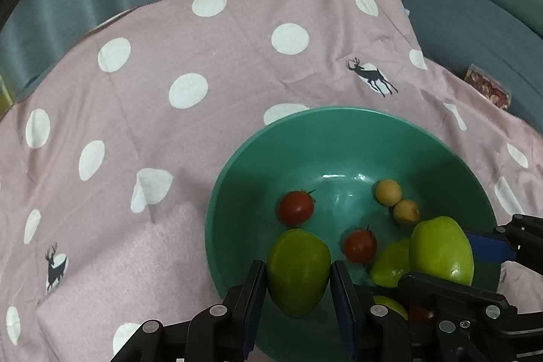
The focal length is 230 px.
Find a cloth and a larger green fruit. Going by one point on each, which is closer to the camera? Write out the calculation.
Cloth: pixel (113, 154), depth ≈ 26.7 cm
Larger green fruit: pixel (298, 258), depth ≈ 10.8 cm
Comparison: 10.8 < 26.7
Answer: larger green fruit
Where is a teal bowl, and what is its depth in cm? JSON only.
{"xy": [335, 152], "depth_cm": 21.8}
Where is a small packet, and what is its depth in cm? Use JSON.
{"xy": [480, 79], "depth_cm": 34.3}
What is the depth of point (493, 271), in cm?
11.4
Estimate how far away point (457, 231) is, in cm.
10.0
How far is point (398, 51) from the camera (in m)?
0.38
